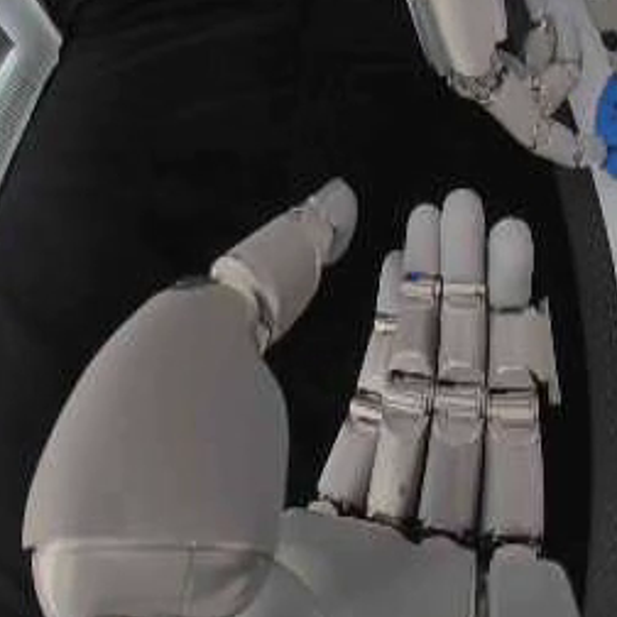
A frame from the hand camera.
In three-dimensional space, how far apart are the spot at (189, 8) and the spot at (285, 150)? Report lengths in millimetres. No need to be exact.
837 millimeters
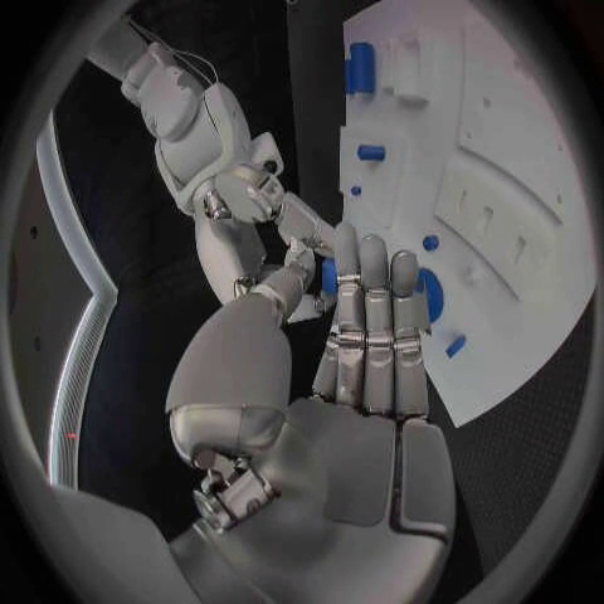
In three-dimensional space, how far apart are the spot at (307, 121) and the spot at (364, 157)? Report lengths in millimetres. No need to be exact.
355 millimeters
